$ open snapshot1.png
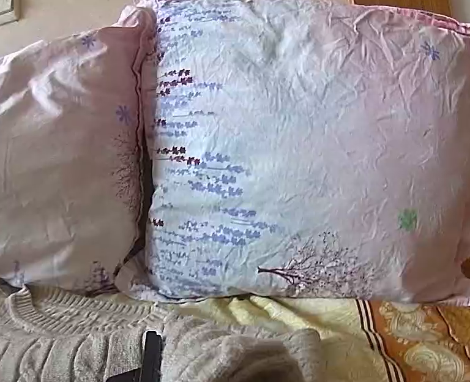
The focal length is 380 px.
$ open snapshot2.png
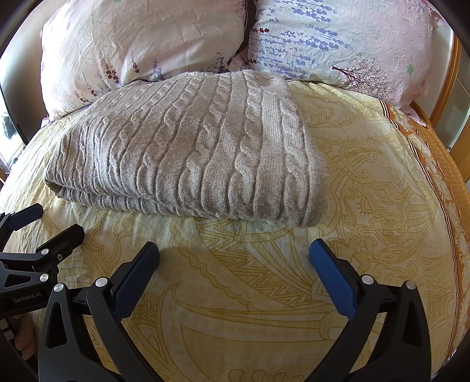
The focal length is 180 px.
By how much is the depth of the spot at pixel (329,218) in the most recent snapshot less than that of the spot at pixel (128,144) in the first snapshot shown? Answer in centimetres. 33.2 centimeters.
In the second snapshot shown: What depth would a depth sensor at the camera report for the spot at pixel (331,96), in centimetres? 24.4 centimeters.
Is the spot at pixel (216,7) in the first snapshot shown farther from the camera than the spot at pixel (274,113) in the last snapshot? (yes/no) Yes.
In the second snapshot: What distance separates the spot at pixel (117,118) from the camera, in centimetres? 11.0 centimeters.
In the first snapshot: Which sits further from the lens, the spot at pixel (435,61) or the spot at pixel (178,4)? The spot at pixel (178,4).
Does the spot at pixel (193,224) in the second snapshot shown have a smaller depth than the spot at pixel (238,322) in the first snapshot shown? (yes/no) Yes.
